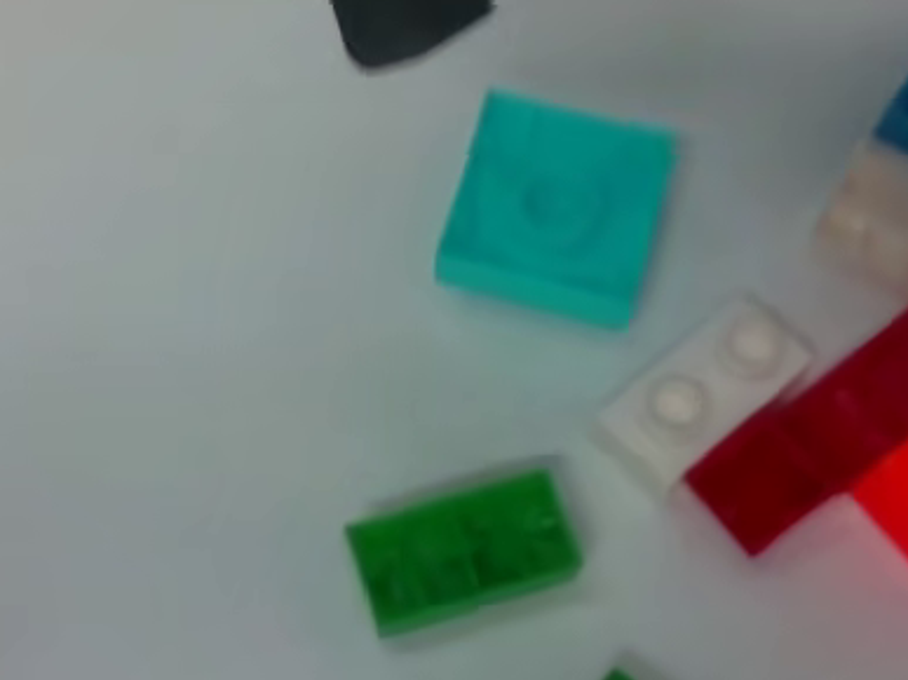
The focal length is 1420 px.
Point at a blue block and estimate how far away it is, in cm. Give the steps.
Pixel: (559, 200)
Endpoints: (530, 306), (581, 116)
Apparent size = sqrt((581 - 530)^2 + (306 - 116)^2) = 197 px
True size ≈ 3.3 cm
Distance = focal length * true size / apparent size = 1420 * 3.3 / 197 = 23.8 cm
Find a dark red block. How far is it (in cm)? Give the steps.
Pixel: (805, 451)
Endpoints: (816, 382), (877, 462)
Apparent size = sqrt((877 - 816)^2 + (462 - 382)^2) = 101 px
True size ≈ 1.5 cm
Distance = focal length * true size / apparent size = 1420 * 1.5 / 101 = 21.1 cm
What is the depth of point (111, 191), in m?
0.240
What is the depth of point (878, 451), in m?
0.211
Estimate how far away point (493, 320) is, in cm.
23.0
